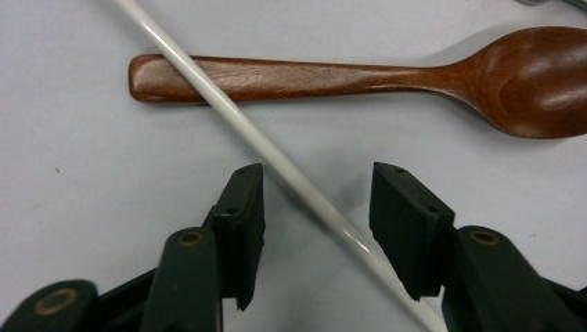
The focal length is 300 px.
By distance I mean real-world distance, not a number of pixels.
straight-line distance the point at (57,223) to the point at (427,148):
0.137 meters
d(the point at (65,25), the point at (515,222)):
0.185 meters
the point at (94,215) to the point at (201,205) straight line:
0.036 meters
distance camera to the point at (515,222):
0.126 meters
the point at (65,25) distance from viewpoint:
0.097 meters
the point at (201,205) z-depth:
0.107 meters
